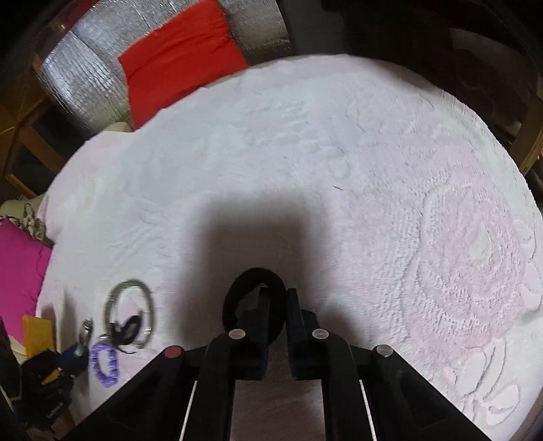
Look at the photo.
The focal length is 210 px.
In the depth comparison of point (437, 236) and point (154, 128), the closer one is point (437, 236).
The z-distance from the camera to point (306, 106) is 20.6 cm.
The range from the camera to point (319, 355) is 7.3 cm.
